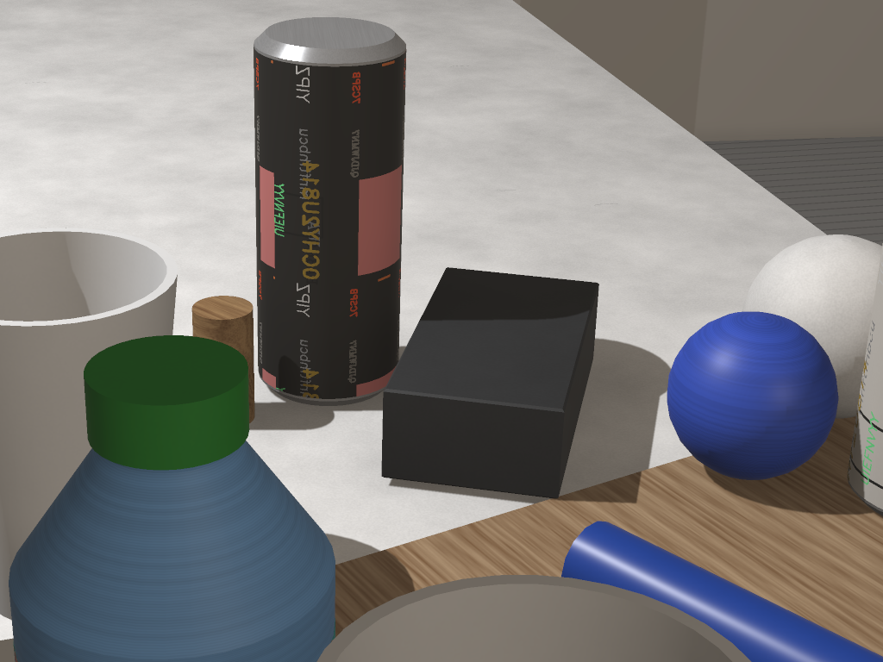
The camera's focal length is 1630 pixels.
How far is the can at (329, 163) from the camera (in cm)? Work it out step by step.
Physical size ≈ 13.9 cm
Opposite edges: (329, 17), (329, 405)
Size in the image = 405 - 17 = 388 px
Distance from the camera = focal length × physical size / size in the image = 1630 × 13.9 / 388 = 58.4 cm
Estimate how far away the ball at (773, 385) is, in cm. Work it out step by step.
Physical size ≈ 5.5 cm
Opposite edges: (675, 430), (829, 361)
Size in the image = √((829 - 675)² + (430 - 361)²) = 169 px
Distance from the camera = focal length × physical size / size in the image = 1630 × 5.5 / 169 = 53.0 cm
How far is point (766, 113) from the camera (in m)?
4.079
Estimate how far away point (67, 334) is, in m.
0.420
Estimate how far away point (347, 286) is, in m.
0.577
